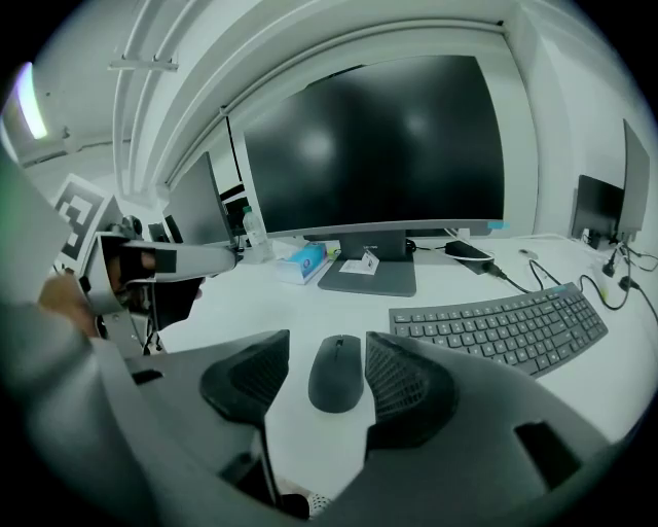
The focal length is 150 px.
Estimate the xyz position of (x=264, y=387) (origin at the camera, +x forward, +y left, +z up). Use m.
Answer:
(0.064, 0.033, -0.067)

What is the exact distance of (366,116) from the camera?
206mm

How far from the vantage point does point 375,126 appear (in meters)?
0.209

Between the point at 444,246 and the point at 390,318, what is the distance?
12.45 inches

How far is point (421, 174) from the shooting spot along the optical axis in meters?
0.215

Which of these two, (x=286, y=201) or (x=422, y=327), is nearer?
(x=422, y=327)

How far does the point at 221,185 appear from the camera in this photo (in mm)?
1079

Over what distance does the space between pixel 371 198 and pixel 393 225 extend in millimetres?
65

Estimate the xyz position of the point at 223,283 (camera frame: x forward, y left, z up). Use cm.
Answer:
(48.0, 36.8, -8.6)

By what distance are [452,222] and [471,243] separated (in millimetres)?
272

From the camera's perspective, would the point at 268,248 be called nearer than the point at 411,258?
No

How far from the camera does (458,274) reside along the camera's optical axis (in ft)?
0.924

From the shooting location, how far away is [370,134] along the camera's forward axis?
0.218 metres

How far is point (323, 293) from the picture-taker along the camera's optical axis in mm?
332

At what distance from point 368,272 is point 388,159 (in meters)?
0.234

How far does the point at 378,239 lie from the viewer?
14.41 inches

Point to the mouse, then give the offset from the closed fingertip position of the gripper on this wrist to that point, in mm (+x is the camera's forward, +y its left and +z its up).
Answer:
(337,375), offset (37, -17, -71)

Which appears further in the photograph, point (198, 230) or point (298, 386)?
point (198, 230)
